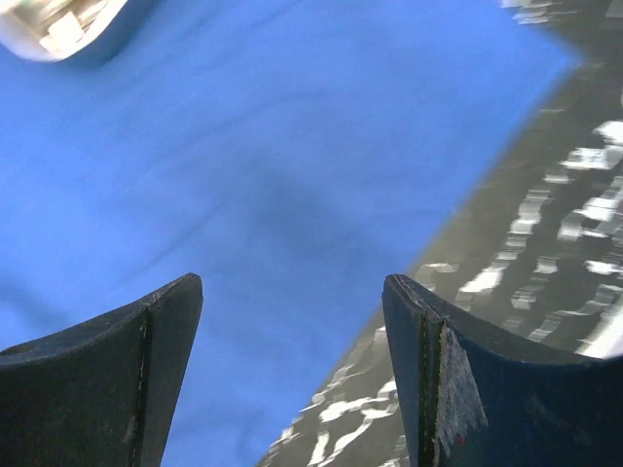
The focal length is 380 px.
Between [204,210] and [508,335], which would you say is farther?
[204,210]

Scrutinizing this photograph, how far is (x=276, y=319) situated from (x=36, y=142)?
0.704 ft

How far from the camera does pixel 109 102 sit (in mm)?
268

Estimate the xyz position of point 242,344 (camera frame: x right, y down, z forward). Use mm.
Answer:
(-53, 83, 295)

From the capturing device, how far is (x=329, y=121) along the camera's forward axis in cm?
28.1

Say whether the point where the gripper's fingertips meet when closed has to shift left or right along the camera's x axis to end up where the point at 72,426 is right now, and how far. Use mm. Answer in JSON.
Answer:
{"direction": "left", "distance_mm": 34}

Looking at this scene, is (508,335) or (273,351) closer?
(508,335)

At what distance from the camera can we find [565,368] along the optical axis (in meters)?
0.047

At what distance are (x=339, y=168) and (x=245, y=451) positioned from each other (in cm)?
23.5

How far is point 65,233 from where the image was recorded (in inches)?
10.95

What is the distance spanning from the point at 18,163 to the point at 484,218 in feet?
1.142

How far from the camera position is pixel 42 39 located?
0.232 metres

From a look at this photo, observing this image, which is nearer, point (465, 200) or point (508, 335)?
point (508, 335)

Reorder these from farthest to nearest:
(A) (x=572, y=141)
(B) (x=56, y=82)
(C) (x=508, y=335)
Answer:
(A) (x=572, y=141) → (B) (x=56, y=82) → (C) (x=508, y=335)

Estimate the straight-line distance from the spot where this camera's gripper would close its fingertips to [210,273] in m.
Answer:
0.155

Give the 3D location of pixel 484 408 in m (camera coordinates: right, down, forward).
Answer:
(0.030, 0.030, 0.067)

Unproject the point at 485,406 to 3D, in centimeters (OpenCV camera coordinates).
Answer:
(3.0, 3.0, 6.7)

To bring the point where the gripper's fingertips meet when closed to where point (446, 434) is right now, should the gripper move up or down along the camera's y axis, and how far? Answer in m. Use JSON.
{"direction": "down", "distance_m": 0.027}

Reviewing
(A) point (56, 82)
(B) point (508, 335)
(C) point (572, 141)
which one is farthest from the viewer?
(C) point (572, 141)

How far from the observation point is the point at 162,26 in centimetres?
26.4

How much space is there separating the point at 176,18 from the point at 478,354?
288 mm

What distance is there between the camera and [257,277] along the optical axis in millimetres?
290

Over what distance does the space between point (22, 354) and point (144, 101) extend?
242mm

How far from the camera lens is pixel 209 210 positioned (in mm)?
283

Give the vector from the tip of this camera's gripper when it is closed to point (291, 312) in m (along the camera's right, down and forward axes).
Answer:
(-0.008, 0.041, 0.145)

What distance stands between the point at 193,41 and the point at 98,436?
26.4cm

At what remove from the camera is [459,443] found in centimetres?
7.9
